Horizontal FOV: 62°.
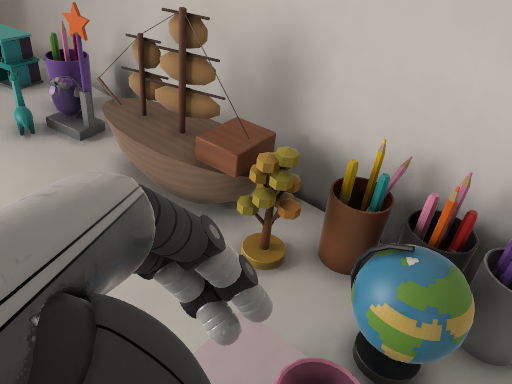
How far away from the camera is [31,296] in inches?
3.56

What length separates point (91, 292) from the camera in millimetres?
115

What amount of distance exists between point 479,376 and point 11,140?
0.782m

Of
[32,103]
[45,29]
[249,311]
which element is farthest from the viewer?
[45,29]

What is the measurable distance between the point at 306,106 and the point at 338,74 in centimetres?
7.3

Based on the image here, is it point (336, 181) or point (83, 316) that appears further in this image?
point (336, 181)

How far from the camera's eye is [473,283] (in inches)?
18.39

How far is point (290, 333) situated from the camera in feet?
1.563

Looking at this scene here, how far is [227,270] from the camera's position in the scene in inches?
9.13

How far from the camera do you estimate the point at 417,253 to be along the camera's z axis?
39.0 cm

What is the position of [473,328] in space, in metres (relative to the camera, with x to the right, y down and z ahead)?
(0.236, 0.148, 0.464)

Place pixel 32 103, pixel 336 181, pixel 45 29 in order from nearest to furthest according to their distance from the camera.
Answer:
pixel 336 181, pixel 32 103, pixel 45 29

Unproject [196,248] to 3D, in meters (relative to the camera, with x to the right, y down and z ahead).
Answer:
(-0.029, 0.028, 0.210)

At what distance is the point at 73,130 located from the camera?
0.765 meters

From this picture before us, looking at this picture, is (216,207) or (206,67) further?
(216,207)

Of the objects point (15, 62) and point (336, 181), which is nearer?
point (336, 181)

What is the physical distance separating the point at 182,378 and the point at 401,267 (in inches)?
12.30

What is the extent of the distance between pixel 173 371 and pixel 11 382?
36 millimetres

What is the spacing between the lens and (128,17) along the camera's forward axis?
2.688ft

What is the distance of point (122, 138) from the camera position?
63.1 cm

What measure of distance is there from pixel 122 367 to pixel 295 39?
573 millimetres

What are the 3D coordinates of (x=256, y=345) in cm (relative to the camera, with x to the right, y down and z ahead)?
(0.0, 14.2, 39.6)

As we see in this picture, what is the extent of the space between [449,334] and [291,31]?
0.436 meters
